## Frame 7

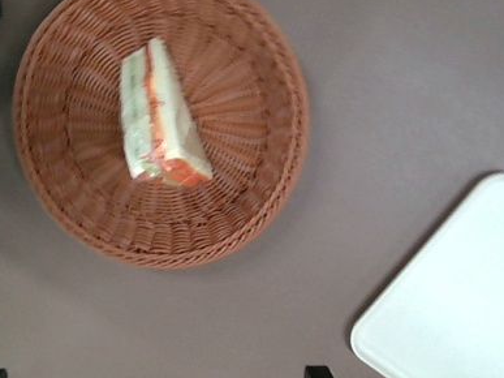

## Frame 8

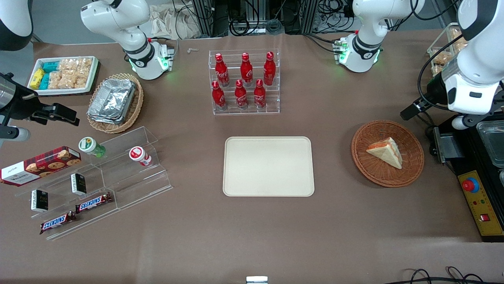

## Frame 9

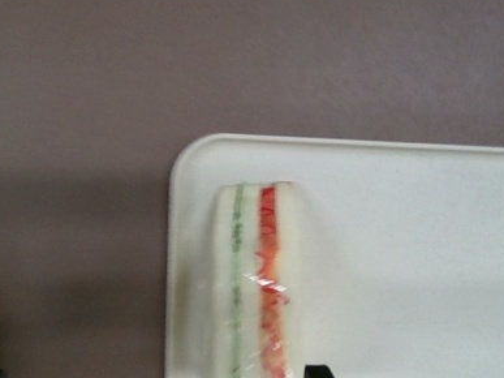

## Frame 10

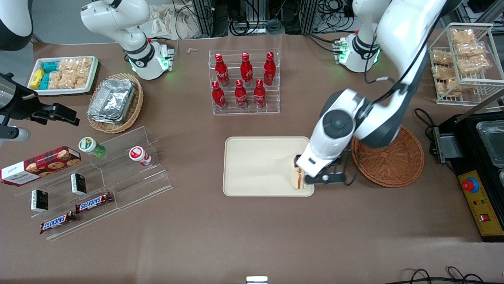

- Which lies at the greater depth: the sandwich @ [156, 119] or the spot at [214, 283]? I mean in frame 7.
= spot at [214, 283]
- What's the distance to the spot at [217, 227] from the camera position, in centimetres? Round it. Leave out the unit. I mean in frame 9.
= 32
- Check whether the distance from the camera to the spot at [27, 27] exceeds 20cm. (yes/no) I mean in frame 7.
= yes
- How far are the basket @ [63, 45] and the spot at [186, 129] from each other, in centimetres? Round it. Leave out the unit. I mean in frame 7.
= 16
